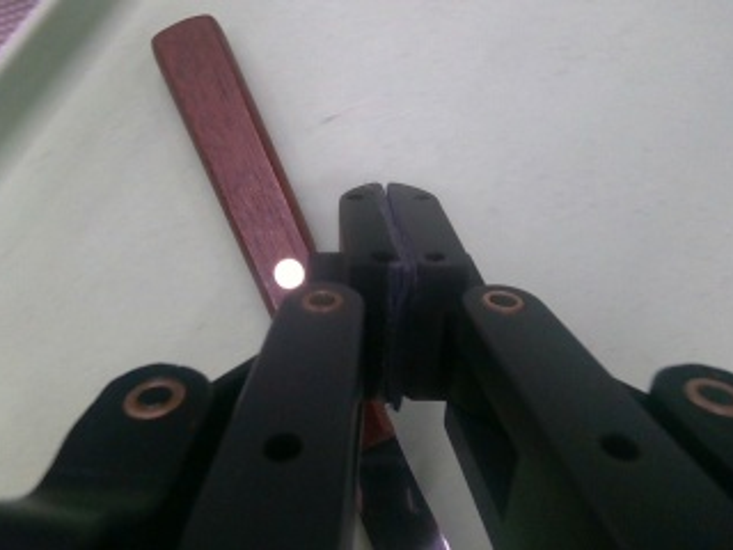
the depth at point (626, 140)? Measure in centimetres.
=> 11.4
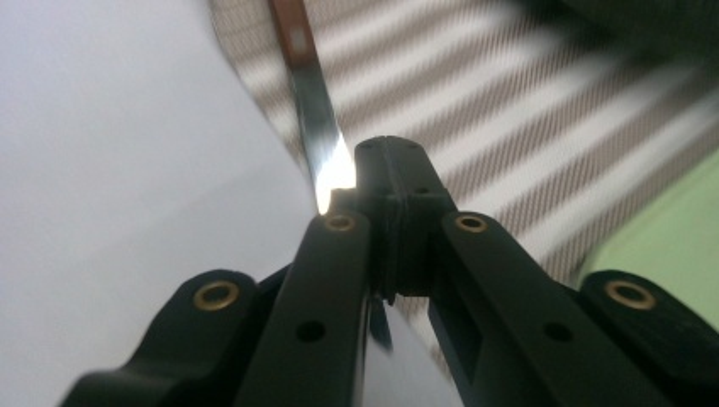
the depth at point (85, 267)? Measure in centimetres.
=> 11.6
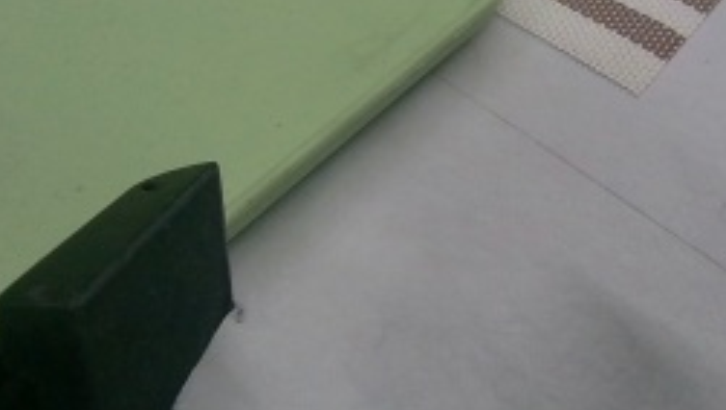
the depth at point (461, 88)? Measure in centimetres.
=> 15.6
